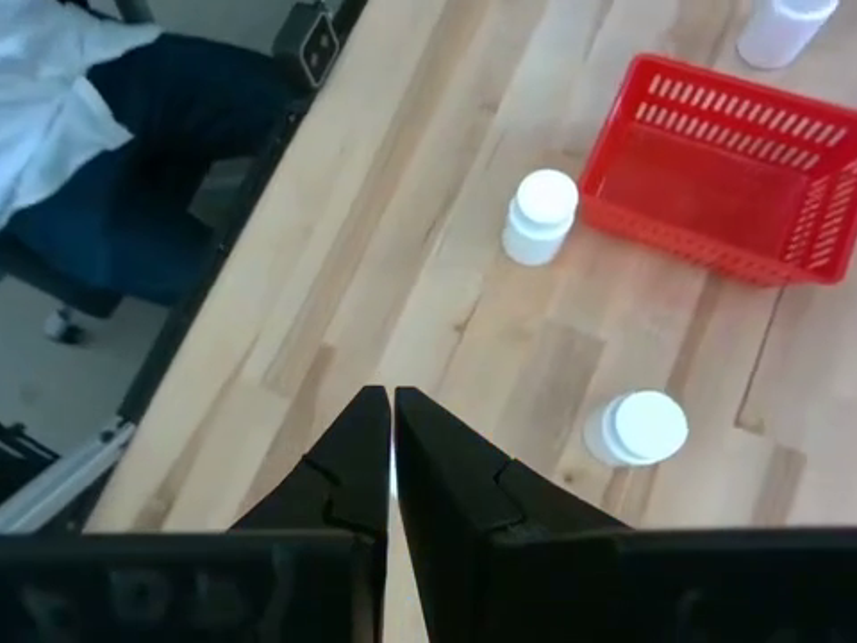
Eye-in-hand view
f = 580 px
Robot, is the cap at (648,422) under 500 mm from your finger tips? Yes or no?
Yes
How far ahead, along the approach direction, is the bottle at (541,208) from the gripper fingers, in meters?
Roughly 0.254 m
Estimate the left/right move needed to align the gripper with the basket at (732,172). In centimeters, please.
25.8 cm right
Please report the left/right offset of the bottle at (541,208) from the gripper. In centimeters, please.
10.6 cm right
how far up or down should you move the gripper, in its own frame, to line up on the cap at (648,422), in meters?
0.110 m down
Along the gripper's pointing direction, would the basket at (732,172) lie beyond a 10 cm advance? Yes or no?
Yes
